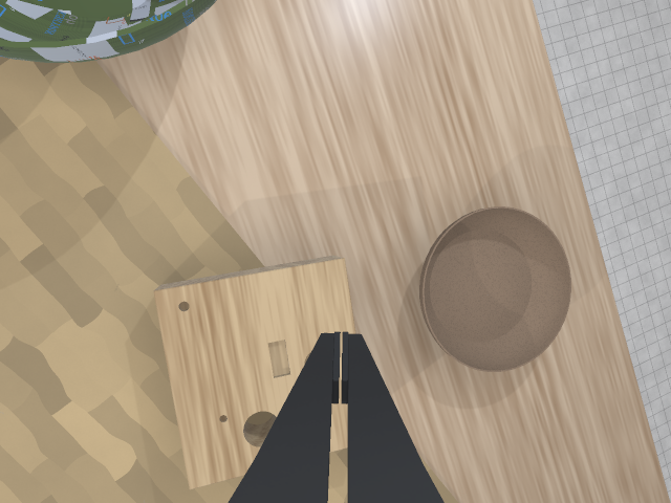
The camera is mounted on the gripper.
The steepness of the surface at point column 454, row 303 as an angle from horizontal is 0 deg.
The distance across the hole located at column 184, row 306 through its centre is 0.5 centimeters.
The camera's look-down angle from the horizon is 77 deg.
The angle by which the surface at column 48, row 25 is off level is 49 deg.
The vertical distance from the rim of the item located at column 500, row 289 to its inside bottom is 2.2 centimeters.
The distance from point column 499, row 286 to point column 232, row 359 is 18.9 centimeters.
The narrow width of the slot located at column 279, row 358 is 1.0 centimeters.
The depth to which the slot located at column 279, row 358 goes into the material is 0.3 centimeters.
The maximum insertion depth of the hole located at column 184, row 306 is 0.5 centimeters.
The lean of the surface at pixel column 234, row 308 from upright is 90 deg.
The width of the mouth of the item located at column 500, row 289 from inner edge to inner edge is 10.6 centimeters.
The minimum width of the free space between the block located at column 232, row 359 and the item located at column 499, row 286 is 4.7 centimeters.
